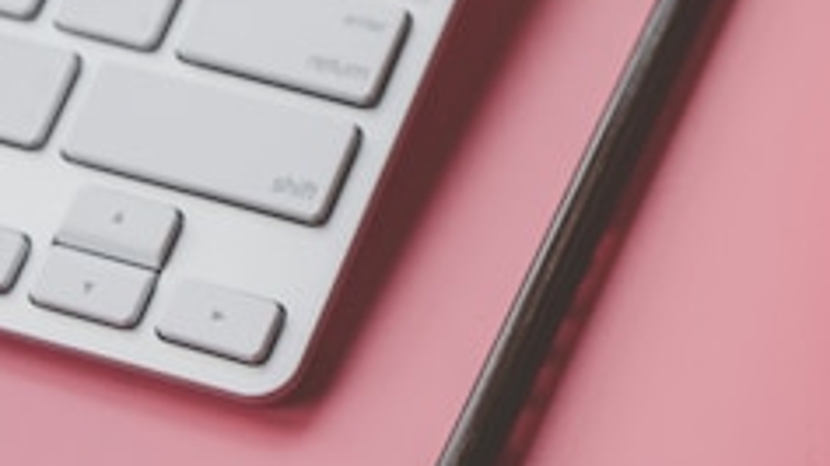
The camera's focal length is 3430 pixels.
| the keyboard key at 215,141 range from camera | 52 centimeters |
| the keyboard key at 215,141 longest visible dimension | 4 centimeters |
